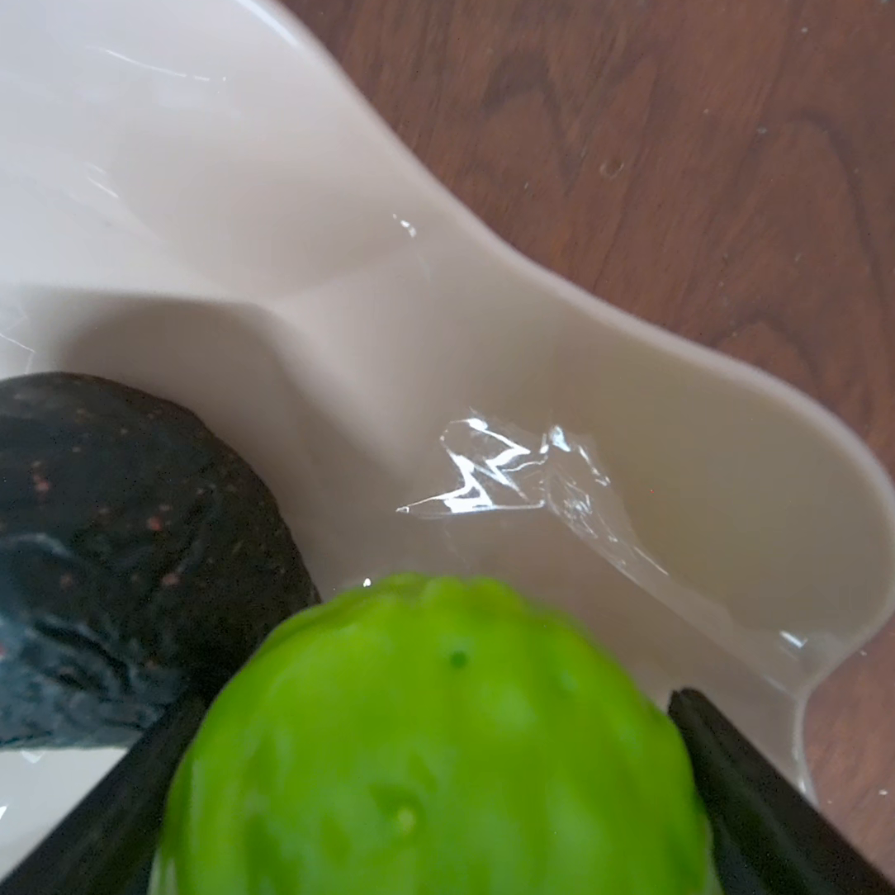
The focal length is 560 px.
- How far must I translate sideways so my jaws align with the dark bumpy avocado-like fruit at column 63, row 557? (in centimeters) Round it. Digits only. Count right as positive.
= -6
- How long is a straight line from the fingertips to the bright green round fruit at column 430, row 780? (in centimeters) Round it. Digits only.
= 4
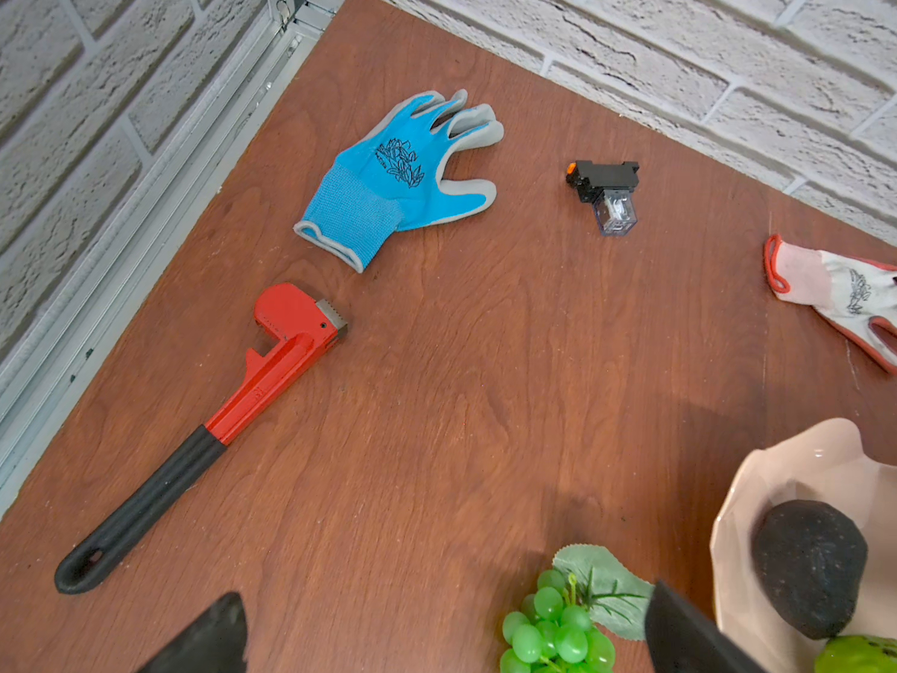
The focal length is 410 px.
- How far must I translate sideways so my jaws align with the red pipe wrench at column 230, row 421? (in centimeters) Round it. Digits only. Positive means right.
= -15
